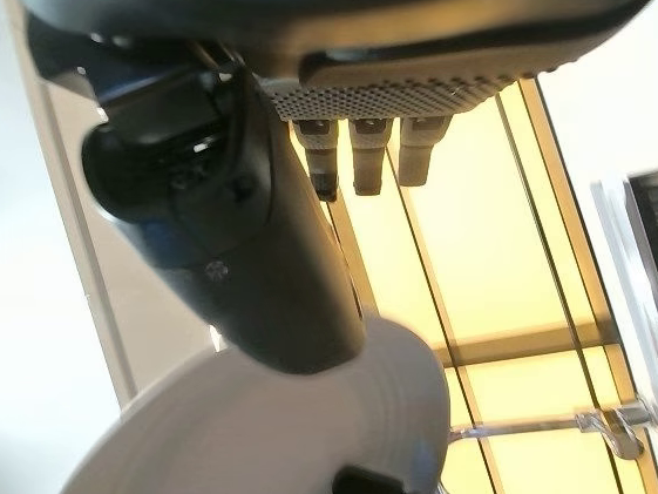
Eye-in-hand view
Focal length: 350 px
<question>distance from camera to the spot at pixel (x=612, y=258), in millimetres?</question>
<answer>522 mm.</answer>
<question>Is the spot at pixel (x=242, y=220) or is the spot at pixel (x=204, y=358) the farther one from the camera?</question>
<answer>The spot at pixel (x=204, y=358).</answer>
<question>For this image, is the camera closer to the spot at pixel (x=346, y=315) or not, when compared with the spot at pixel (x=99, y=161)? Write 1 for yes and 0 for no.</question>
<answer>0</answer>
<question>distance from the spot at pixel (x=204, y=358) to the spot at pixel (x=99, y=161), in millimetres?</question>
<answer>120 mm.</answer>
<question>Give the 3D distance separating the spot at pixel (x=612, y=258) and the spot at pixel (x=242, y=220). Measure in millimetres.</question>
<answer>634 mm.</answer>
